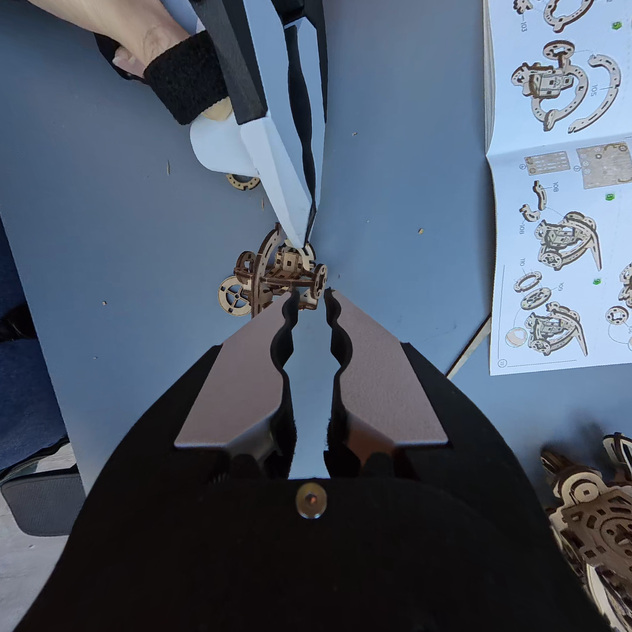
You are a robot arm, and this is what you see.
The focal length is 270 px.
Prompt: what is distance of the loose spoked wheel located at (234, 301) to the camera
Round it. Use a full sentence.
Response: From the viewpoint of this photo, the loose spoked wheel located at (234, 301) is 0.20 m away.

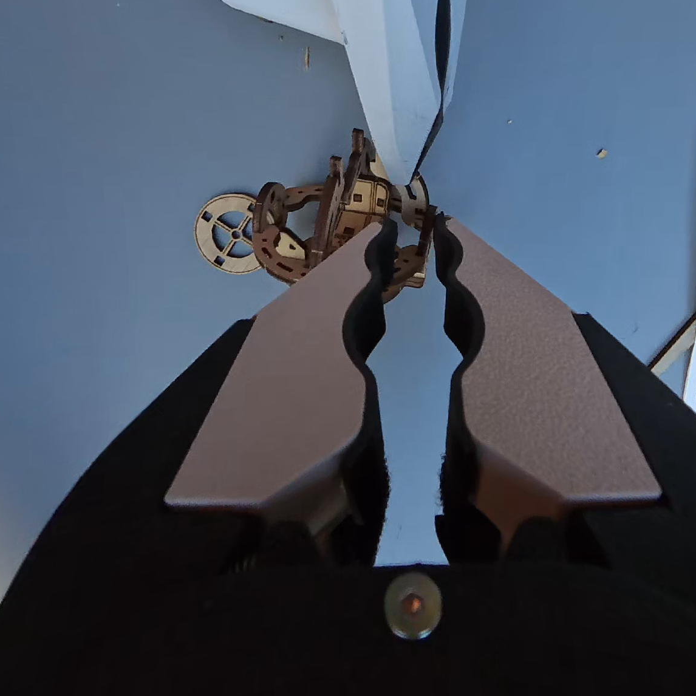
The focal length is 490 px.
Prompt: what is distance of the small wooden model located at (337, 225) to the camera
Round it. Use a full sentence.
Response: From the viewpoint of this photo, the small wooden model located at (337, 225) is 0.15 m away.

